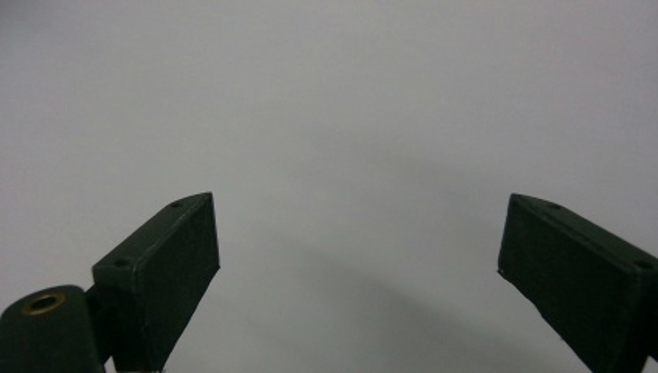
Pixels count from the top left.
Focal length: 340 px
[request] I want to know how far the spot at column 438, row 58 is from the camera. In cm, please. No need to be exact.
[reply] That's 22 cm.
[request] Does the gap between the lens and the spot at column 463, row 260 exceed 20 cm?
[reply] no
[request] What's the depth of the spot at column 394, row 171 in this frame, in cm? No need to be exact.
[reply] 17 cm, roughly.
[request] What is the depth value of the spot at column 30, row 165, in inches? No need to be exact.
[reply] Its depth is about 7 in.
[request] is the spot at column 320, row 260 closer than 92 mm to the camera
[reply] no
